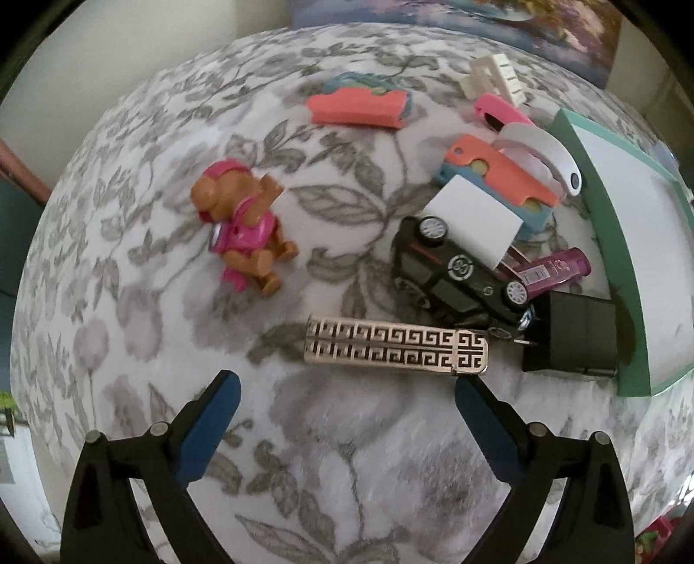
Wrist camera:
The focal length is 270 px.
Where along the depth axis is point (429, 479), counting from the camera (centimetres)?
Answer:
8.3 centimetres.
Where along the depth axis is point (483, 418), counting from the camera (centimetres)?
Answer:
6.7 centimetres.
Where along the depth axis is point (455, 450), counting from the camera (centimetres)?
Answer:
8.6 centimetres.
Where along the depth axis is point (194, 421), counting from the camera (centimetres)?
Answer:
6.1 centimetres.
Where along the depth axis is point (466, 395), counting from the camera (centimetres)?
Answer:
8.0 centimetres.
